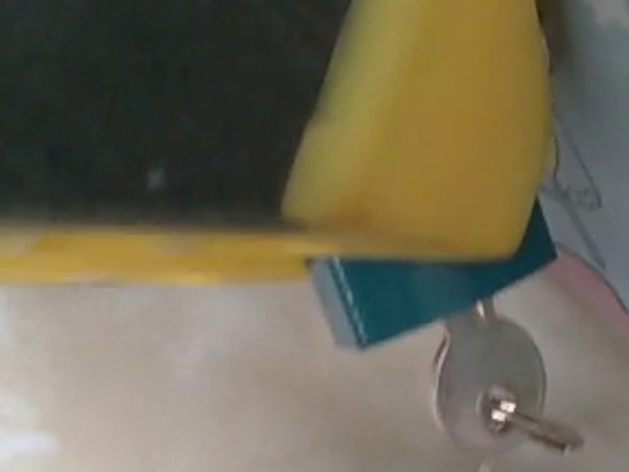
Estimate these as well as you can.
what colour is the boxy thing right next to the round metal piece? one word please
teal

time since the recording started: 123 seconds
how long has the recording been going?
it's been going for 123 seconds.

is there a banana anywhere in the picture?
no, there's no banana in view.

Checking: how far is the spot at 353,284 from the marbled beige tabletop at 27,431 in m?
0.090

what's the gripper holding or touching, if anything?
can't tell from this view

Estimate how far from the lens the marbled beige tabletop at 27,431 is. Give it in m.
0.147

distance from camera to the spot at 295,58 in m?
0.049

